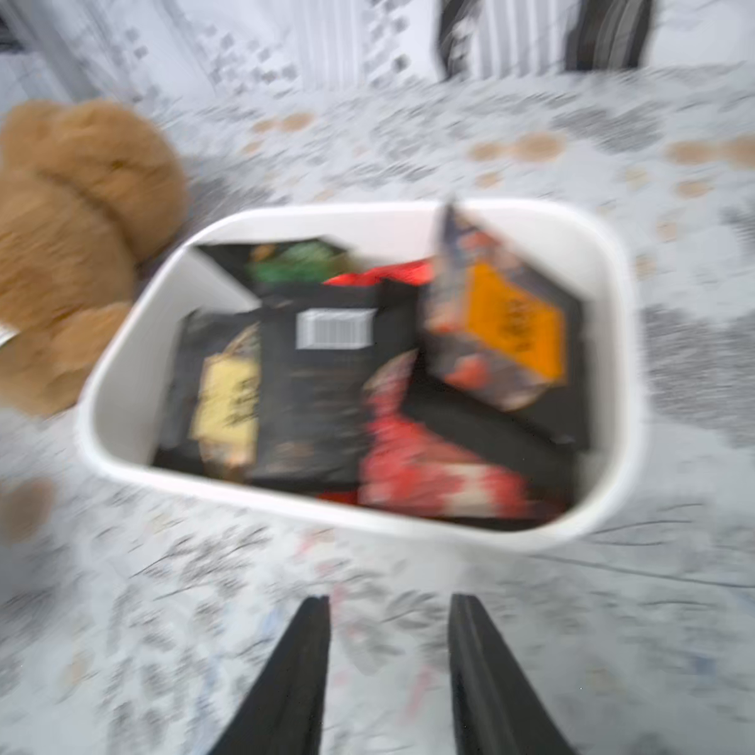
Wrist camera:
**I need to point straight at the white box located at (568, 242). How much left/right, how much up/down? [metres]**
right 0.09 meters and up 0.05 meters

**what's the side-to-side gap from the fingers to the tan teddy bear
[metres]**
left 0.20 meters

**From this vantage point, how far off is the white box? [metres]**
0.21 meters

**If I want the jaws centered on the tan teddy bear vertically in the wrist view, how far up or down do I go? [metres]**
up 0.04 meters

**How far forward, along the gripper's axis, is the tan teddy bear from the tips of the jaws? [metres]**
0.16 meters

